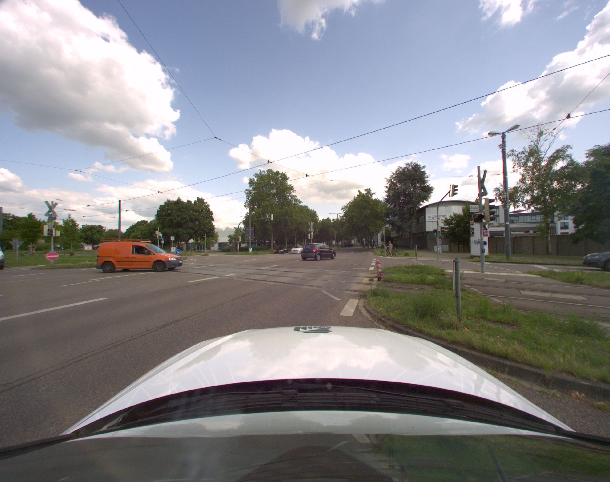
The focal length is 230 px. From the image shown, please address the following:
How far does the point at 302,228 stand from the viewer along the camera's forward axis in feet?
211

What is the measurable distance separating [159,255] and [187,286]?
7077mm

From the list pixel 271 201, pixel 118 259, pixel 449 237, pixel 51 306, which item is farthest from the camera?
pixel 271 201

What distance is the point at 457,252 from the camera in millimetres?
34151

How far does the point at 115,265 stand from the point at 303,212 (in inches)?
2468

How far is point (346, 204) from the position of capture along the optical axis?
73.2 meters

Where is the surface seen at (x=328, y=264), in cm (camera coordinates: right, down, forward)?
(140, 178, 1642)

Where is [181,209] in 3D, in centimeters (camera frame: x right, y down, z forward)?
(-2869, -676, 5117)

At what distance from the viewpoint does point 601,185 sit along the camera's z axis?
62.7 feet

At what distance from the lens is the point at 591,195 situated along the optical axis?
64.8 ft

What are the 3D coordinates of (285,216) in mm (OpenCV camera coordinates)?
(-4844, -4662, 47089)

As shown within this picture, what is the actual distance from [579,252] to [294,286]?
1294 inches

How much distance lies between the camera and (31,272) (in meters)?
14.5

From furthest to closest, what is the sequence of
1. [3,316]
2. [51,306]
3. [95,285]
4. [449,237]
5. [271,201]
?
1. [271,201]
2. [449,237]
3. [95,285]
4. [51,306]
5. [3,316]

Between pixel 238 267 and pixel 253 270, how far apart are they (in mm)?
2459

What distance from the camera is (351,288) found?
779 centimetres

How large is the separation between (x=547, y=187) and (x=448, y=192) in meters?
14.2

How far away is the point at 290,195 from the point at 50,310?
47497 mm

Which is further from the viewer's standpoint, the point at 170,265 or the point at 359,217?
the point at 359,217

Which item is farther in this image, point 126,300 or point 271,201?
point 271,201

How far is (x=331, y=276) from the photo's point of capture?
10769 millimetres

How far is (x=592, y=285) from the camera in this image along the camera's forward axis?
777 cm

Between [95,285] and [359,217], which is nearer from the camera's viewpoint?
[95,285]
